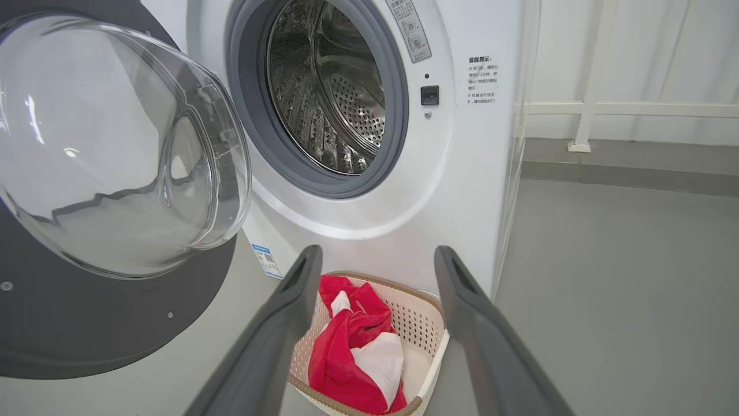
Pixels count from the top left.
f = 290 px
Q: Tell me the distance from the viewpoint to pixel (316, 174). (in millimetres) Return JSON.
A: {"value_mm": 582}
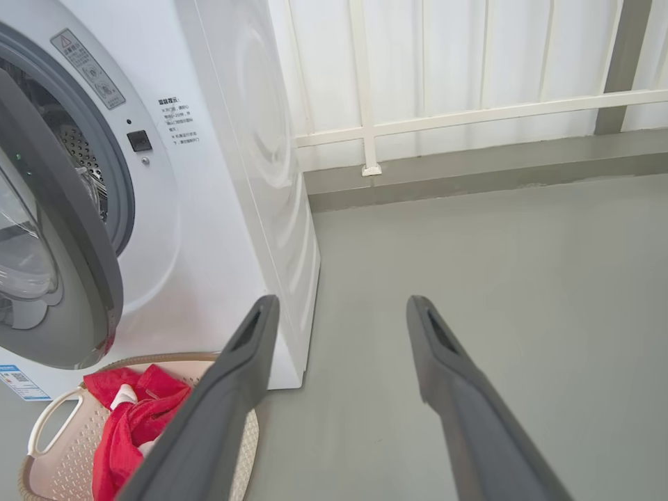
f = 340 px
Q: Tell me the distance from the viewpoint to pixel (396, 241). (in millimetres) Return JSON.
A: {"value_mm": 1075}
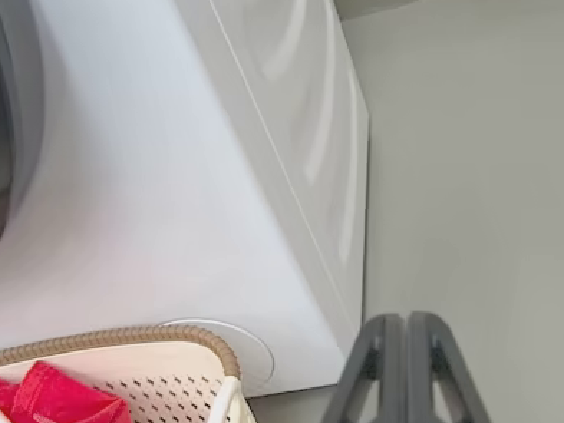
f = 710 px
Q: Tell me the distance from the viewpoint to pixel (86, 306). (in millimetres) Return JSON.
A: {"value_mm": 575}
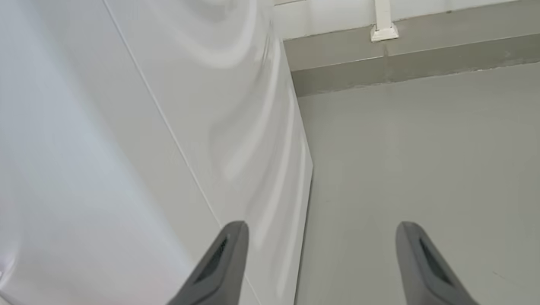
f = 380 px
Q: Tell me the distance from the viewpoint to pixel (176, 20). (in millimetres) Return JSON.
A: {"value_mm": 308}
